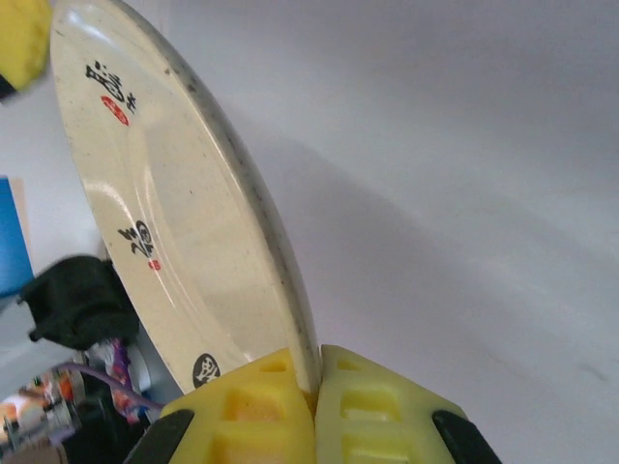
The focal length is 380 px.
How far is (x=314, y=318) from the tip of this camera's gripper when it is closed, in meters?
0.196

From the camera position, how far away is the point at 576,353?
0.158 meters

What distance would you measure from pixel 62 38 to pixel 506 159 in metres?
0.168

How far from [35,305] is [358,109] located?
0.346 metres

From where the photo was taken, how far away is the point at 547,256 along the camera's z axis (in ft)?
0.515

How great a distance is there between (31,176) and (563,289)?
0.682 m

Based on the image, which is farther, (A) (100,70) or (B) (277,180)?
(B) (277,180)

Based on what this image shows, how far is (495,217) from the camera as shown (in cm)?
16.9

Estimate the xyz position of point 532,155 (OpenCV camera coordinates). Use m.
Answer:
(0.091, -0.031, 0.152)

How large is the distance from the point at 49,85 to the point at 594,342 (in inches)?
25.53

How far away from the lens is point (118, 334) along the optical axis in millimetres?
393

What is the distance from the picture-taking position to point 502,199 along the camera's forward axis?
16.5cm

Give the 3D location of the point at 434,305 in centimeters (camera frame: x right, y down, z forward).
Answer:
(6.9, 4.0, 20.5)

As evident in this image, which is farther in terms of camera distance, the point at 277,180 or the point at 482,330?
the point at 277,180

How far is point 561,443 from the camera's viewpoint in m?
0.172

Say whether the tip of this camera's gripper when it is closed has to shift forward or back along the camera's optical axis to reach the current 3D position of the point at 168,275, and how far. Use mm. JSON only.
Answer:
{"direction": "forward", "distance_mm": 65}

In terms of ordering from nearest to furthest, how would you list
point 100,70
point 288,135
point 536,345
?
point 100,70
point 536,345
point 288,135

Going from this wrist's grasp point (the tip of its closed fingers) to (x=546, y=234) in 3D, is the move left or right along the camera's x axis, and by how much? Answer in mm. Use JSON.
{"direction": "right", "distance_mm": 97}

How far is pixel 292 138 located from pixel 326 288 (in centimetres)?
10.7

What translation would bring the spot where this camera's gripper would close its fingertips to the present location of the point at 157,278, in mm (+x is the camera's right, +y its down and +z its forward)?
(-67, -13, 71)

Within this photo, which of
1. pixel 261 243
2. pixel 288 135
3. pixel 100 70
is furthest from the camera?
pixel 288 135

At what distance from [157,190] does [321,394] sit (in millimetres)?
102

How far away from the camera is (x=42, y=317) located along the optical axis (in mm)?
348

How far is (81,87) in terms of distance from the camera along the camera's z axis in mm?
132

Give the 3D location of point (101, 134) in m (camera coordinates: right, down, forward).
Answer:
(-0.080, -0.038, 0.146)

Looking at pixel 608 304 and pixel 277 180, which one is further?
pixel 277 180

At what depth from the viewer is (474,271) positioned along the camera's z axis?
0.600 feet
